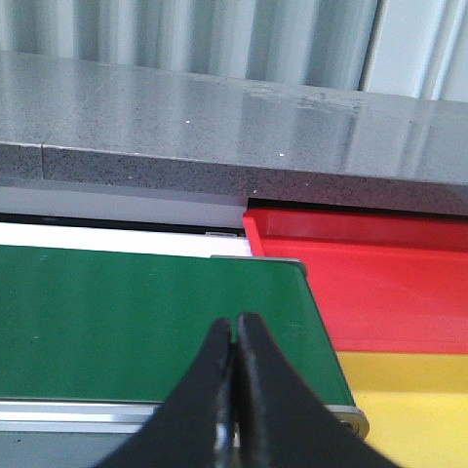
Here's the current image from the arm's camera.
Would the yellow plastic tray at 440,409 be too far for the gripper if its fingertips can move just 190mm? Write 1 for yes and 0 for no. 1
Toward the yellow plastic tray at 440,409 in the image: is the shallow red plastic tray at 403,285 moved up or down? down
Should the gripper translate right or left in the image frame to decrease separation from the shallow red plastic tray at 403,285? right
